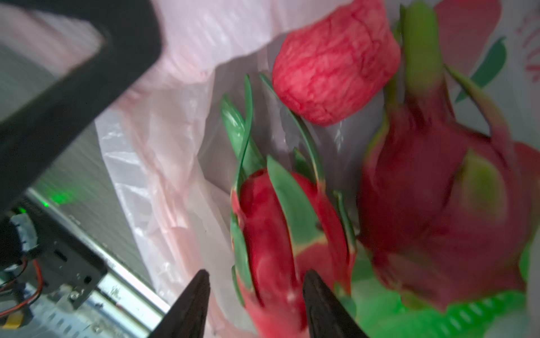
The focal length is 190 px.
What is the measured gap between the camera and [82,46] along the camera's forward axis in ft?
0.153

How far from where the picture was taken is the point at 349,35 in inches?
3.50

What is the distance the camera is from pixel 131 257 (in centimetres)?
20.4

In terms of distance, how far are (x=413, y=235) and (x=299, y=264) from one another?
6.8cm

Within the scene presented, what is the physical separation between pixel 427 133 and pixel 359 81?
0.175 feet

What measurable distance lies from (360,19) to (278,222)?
9.8 centimetres

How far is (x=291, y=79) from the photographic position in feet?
0.327

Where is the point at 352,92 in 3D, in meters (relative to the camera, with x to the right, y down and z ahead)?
(0.046, -0.037, 0.096)

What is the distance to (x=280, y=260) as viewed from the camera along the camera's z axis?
9.3cm

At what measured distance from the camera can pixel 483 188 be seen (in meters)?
0.094

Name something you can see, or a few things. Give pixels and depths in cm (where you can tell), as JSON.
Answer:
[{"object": "red round fruit", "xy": [332, 64], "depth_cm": 9.0}, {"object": "plastic bag", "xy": [163, 152]}]

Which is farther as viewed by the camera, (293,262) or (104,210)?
(104,210)

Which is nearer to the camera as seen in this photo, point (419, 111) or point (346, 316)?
point (346, 316)

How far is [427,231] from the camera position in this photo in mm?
101

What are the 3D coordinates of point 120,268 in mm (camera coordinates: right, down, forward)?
(-155, 100, 206)

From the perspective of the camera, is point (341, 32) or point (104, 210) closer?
point (341, 32)

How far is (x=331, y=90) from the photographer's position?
95mm

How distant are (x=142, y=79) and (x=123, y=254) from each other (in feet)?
0.705
